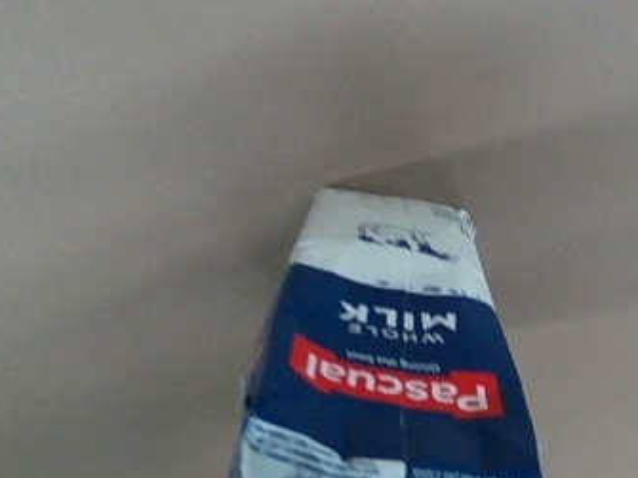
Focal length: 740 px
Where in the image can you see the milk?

(385, 410)

